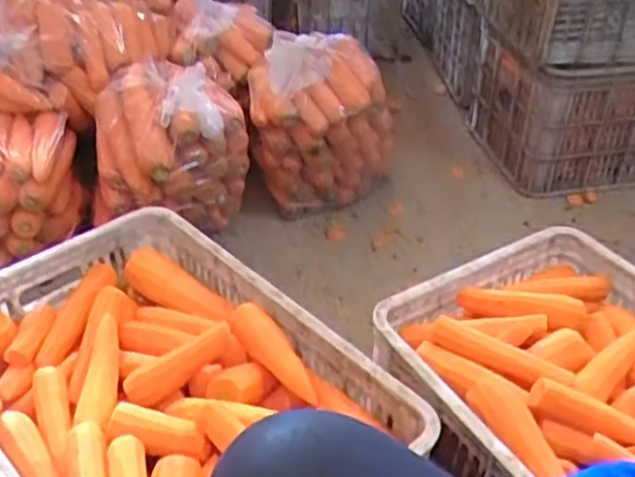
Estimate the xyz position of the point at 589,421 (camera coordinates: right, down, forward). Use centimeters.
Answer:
(27.5, 18.5, 74.9)

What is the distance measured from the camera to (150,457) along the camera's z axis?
763 mm

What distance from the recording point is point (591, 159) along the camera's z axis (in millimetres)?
1585

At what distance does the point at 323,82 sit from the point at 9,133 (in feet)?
1.91

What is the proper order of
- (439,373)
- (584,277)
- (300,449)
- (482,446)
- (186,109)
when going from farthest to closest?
1. (186,109)
2. (584,277)
3. (439,373)
4. (482,446)
5. (300,449)

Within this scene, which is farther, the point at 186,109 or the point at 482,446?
the point at 186,109

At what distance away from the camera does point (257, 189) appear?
4.956ft

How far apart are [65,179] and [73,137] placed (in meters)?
0.13

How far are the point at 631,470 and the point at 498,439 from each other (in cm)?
37.8

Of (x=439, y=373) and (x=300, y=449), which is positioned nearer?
(x=300, y=449)

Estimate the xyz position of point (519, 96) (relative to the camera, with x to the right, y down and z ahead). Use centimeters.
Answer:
(46.3, -32.5, 169.5)

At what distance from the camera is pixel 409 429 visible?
780 millimetres

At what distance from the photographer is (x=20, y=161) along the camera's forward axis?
1243 mm

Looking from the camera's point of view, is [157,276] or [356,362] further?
[157,276]

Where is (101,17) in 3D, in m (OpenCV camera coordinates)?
(-0.438, -0.446, 1.504)

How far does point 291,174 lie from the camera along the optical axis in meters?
1.48

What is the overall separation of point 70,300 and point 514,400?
58.6cm

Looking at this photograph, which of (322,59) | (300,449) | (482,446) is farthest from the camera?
(322,59)

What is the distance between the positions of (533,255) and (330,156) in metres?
0.58

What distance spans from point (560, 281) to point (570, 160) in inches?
27.45

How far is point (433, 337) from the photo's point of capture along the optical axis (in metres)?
0.84

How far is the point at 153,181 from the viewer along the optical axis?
126.7cm

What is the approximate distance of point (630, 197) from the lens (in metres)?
1.68
